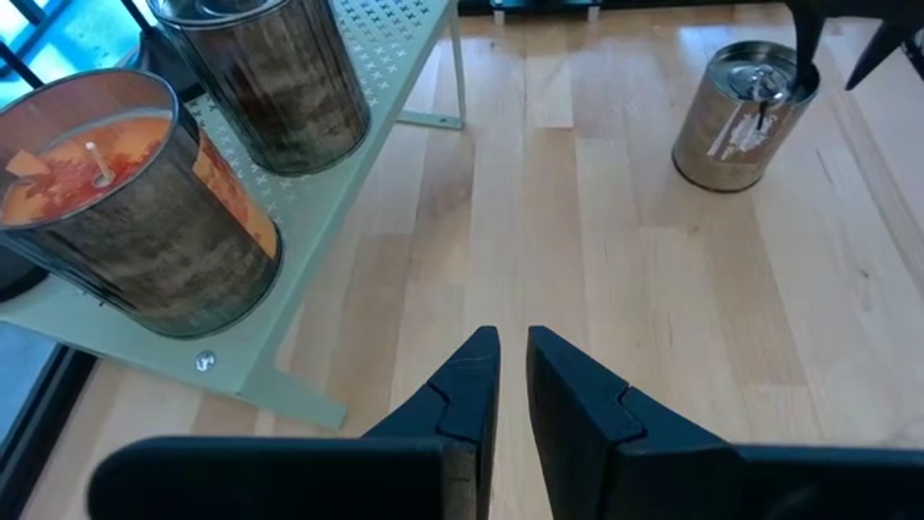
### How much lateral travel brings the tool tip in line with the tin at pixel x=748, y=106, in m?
0.188 metres right.

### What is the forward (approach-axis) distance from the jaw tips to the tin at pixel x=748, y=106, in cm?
About 25.1 centimetres.

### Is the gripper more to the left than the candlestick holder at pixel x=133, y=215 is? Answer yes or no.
No.

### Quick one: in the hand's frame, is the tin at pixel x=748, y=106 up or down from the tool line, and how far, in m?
0.049 metres up.

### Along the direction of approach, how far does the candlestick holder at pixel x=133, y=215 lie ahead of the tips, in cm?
About 5.2 centimetres.

